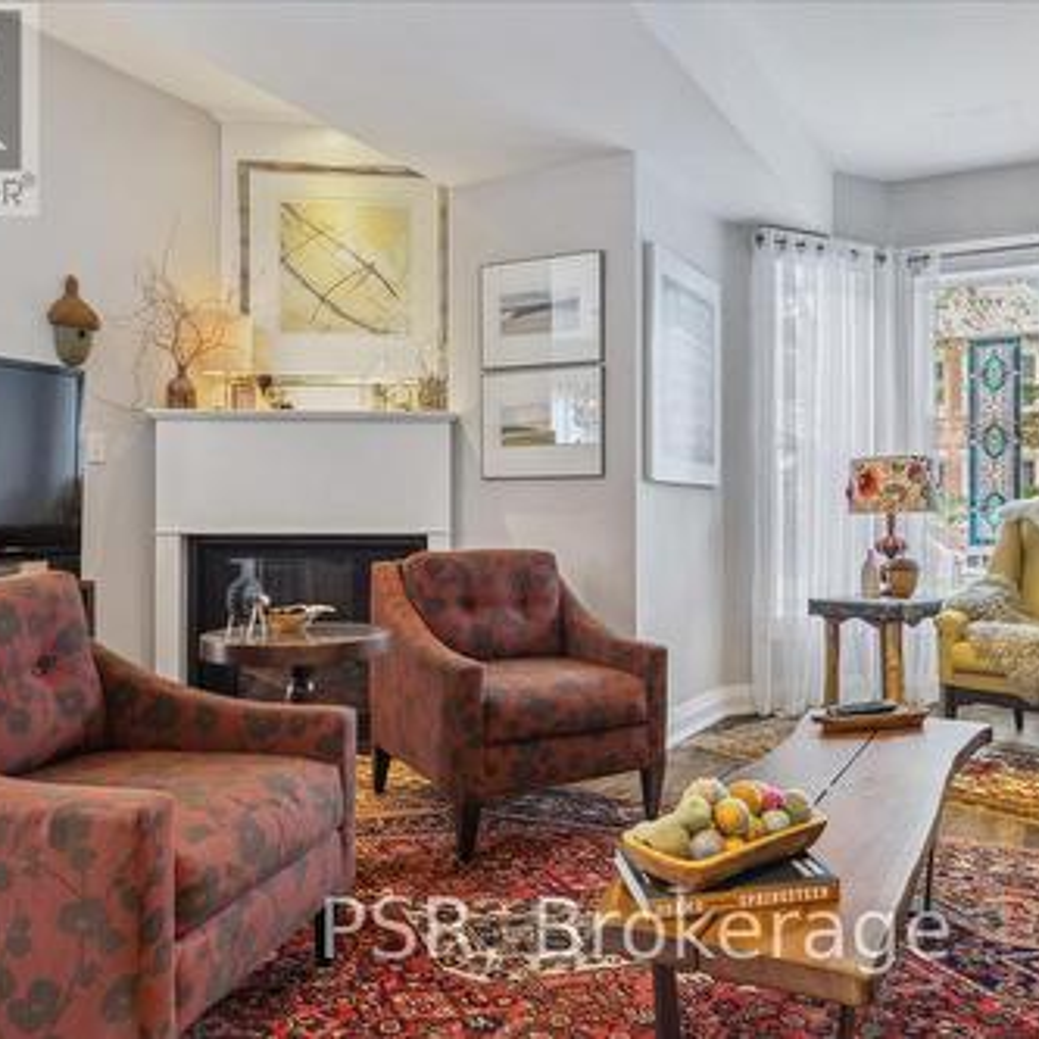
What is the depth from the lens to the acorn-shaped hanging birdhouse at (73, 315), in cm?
399.0
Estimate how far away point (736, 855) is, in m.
1.437
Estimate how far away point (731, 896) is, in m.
1.408
